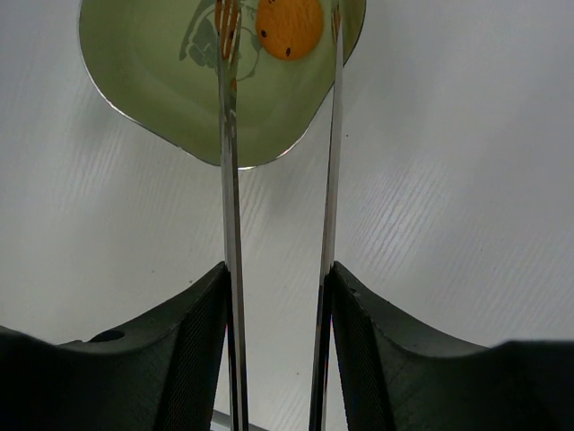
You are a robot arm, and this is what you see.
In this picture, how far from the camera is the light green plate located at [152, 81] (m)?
0.226
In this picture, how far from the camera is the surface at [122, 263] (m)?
0.264
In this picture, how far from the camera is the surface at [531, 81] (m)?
0.223
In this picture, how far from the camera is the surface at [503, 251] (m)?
0.251
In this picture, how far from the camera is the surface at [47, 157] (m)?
0.246
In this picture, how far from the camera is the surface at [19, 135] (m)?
0.243
